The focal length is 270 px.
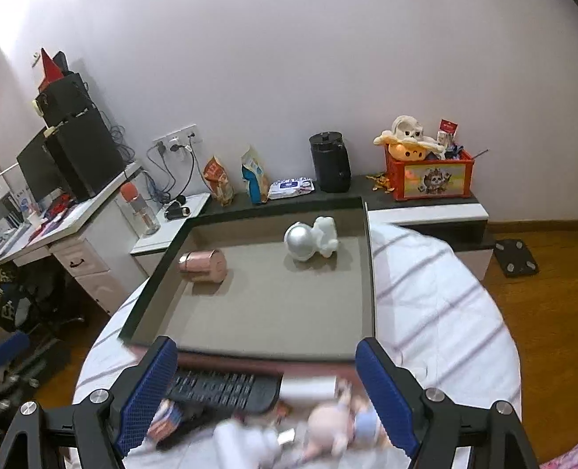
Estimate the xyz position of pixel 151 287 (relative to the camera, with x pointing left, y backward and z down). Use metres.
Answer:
(0.183, -0.326, 0.068)

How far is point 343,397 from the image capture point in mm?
187

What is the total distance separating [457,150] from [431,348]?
3.070ft

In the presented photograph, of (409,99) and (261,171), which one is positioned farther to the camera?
(261,171)

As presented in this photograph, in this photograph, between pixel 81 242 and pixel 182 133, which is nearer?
pixel 81 242

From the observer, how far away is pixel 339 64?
895 mm

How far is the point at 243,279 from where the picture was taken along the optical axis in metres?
0.364

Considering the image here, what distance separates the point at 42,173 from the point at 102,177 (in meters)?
0.620

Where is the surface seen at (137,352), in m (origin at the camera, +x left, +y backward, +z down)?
(0.178, -0.263, 0.135)

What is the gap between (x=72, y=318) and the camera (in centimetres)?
137.9

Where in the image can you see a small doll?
[338, 426]

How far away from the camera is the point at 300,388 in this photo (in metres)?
0.199

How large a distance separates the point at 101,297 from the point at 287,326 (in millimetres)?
1197

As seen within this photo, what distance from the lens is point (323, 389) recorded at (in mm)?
192

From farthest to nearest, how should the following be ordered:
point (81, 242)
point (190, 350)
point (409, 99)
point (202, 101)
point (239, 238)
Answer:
point (202, 101) > point (409, 99) > point (81, 242) > point (239, 238) > point (190, 350)

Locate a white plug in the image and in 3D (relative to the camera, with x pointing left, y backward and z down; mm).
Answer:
(246, 448), at (29, -159, 162)

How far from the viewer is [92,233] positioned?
2.873ft

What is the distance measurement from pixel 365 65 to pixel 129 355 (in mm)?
1133

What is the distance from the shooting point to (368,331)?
0.838 feet

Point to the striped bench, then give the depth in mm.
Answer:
(438, 303), 263 mm
